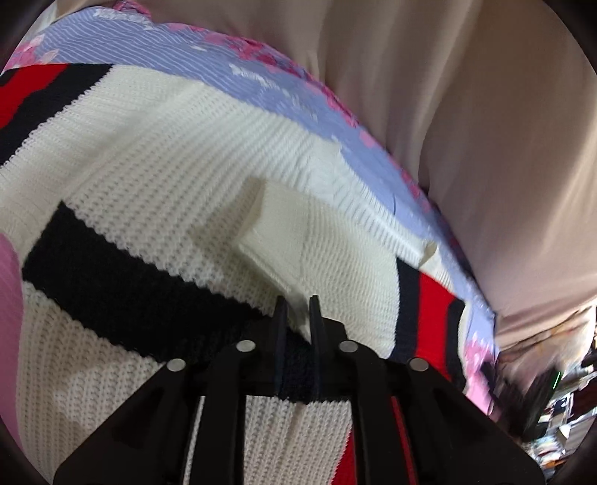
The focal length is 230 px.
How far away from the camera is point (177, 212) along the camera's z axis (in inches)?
4.44

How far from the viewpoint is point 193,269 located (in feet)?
0.364

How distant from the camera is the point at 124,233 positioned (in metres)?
0.092

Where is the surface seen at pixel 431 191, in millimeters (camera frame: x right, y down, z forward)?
(256, -99, 381)

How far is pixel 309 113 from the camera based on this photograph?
25.4 cm

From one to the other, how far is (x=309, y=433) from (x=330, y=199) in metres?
0.184

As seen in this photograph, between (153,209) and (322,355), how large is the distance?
10.8 centimetres

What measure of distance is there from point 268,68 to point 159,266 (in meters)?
0.287

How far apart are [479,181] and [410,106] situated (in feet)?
0.534

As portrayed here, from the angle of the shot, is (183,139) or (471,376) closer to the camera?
(183,139)

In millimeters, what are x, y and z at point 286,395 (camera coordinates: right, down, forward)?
(-7, 92, 117)

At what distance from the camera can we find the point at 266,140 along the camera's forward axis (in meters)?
0.166

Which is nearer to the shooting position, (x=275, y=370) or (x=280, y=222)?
(x=275, y=370)

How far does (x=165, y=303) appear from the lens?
0.097 meters

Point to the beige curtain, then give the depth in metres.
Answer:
(466, 131), 0.233 metres

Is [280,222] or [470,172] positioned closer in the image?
[280,222]

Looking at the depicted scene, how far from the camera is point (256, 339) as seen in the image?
83mm

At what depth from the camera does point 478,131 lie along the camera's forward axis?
0.715ft

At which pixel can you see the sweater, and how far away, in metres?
(157, 179), 0.109 metres
